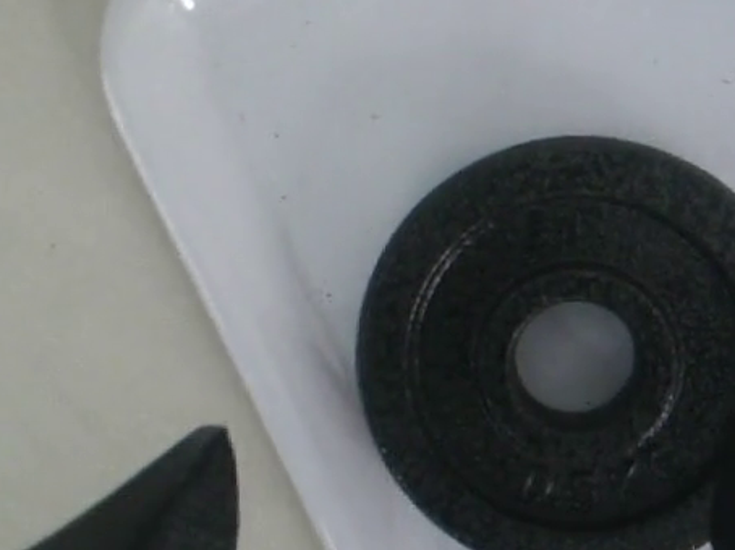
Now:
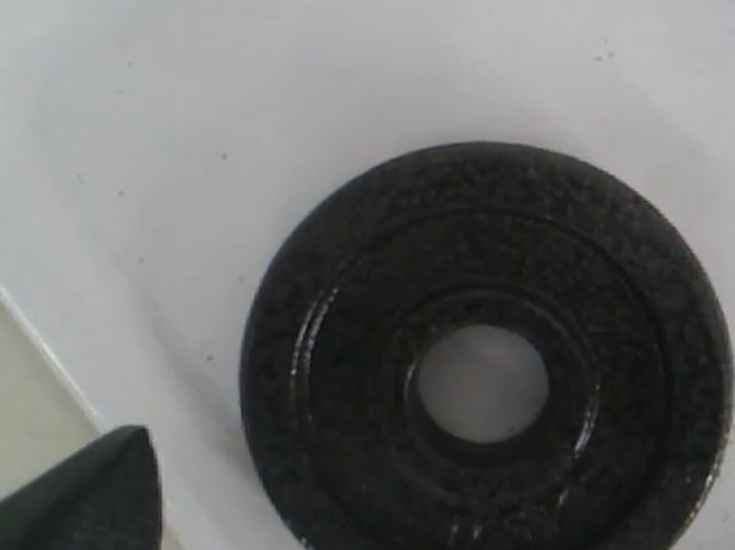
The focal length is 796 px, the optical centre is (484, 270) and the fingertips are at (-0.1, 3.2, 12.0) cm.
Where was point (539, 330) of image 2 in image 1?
[640, 314]
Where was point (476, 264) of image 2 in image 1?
[591, 247]
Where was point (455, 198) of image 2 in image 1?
[583, 184]
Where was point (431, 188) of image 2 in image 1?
[563, 172]
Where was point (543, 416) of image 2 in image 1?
[622, 395]
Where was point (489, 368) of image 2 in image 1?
[580, 344]
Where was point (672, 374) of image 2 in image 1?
out of view
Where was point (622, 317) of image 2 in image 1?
[714, 315]
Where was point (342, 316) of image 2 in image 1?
[461, 274]
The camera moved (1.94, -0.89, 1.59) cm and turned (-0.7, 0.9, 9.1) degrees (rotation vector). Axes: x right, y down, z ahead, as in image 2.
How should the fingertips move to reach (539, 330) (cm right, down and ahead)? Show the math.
Same point in image 1: (640, 314)
Lens distortion: small
Corrected for the turn = (640, 314) rotated by (0.7, -0.9, -9.1) degrees = (631, 280)
Shift in x = 631 − 539 = 92 px
Pixels from centre = 631 − 484 = 147 px
Depth = (focal length × move right − pixels from centre × move ahead) ÷ shift = (796 × 1.94 − 147 × 1.59) ÷ 92 = (1544.24 − 233.73) ÷ 92 = 1310.51 ÷ 92 = 14.2 cm
Right of the camera = (x − centre x) × depth ÷ focal length = (539 − 484) × 14.2 ÷ 796 = 1.0 cm
Down from the camera = (y − centre y) × depth ÷ focal length = (330 − 270) × 14.2 ÷ 796 = 1.1 cm
From the fingertips = (right, down, depth) − fingertips = (1.0, 1.1, 14.2) − (-0.1, 3.2, 12.0) = (1.1, -2.1, 2.2) cm
Between the fingers? no
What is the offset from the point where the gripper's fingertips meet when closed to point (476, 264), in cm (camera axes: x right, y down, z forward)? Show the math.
Same point in image 1: (591, 247)
Lens distortion: small
Corrected for the turn = (591, 247) rotated by (0.7, -0.9, -9.1) degrees = (573, 222)
Shift in x = 573 − 476 = 97 px
Pixels from centre = 573 − 484 = 89 px
Depth = (focal length × move right − pixels from centre × move ahead) ÷ shift = (796 × 1.94 − 89 × 1.59) ÷ 97 = (1544.24 − 141.51) ÷ 97 = 1402.73 ÷ 97 = 14.5 cm
Right of the camera = (x − centre x) × depth ÷ focal length = (476 − 484) × 14.5 ÷ 796 = -0.1 cm
Down from the camera = (y − centre y) × depth ÷ focal length = (264 − 270) × 14.5 ÷ 796 = -0.1 cm
From the fingertips = (right, down, depth) − fingertips = (-0.1, -0.1, 14.5) − (-0.1, 3.2, 12.0) = (0.0, -3.3, 2.5) cm
Between the fingers? no
